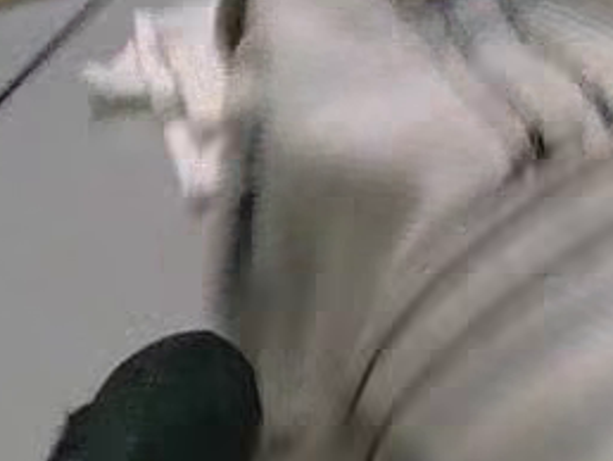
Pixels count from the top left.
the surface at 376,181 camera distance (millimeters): 101
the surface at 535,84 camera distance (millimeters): 91
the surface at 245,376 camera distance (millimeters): 89
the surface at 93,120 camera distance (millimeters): 535
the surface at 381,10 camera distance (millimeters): 113
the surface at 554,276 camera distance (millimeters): 81
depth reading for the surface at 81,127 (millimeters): 535
